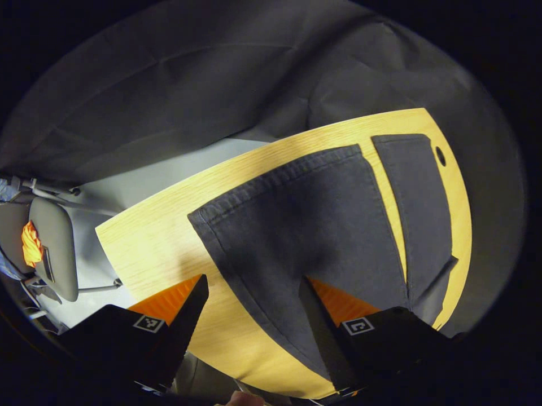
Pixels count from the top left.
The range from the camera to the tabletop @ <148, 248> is 140 millimetres.
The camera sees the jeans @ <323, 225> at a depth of 182 millimetres.
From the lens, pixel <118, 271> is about 127 millimetres away.
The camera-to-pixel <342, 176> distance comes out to 192 millimetres.
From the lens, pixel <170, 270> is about 144 millimetres away.
